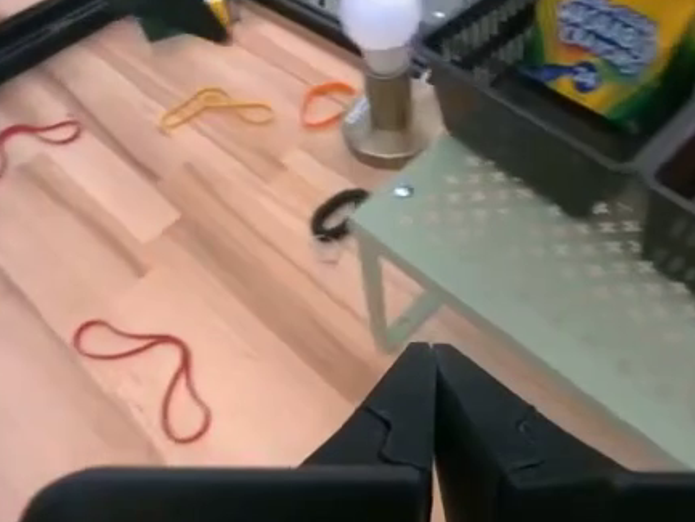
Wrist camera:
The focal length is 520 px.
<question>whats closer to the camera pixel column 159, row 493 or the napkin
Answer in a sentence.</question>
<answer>No napkin in view, so I can't say.</answer>
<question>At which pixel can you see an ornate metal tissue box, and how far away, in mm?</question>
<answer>I don't see an ornate metal tissue box.</answer>
